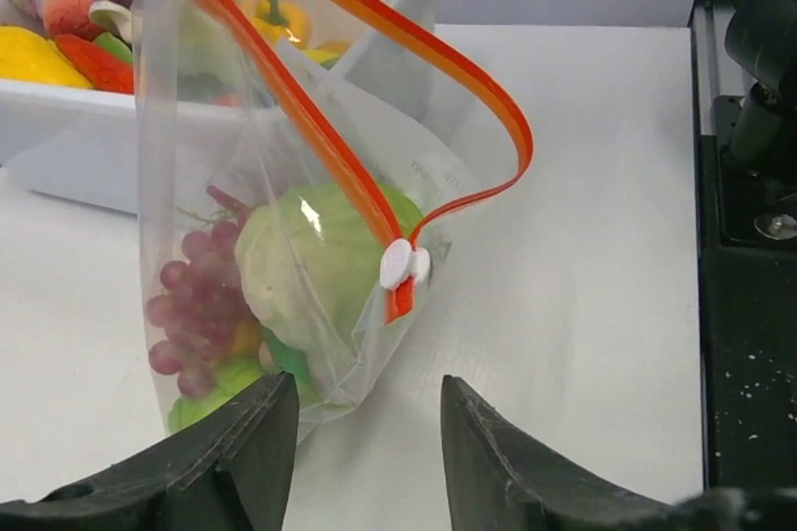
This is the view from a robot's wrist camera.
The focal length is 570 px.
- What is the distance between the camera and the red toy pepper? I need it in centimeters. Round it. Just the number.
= 44
